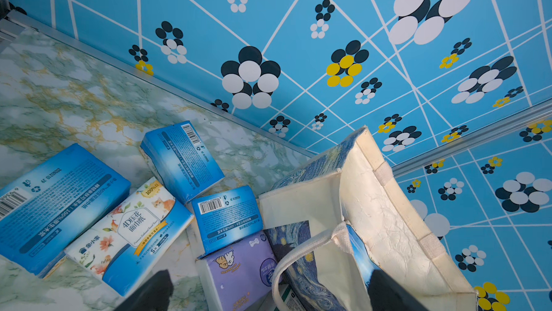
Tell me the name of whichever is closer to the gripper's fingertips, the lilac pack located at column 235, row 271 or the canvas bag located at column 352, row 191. lilac pack
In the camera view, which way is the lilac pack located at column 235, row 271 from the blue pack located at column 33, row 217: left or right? right
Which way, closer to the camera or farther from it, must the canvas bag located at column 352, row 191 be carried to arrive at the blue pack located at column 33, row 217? closer
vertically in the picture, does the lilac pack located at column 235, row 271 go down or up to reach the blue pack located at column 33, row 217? up
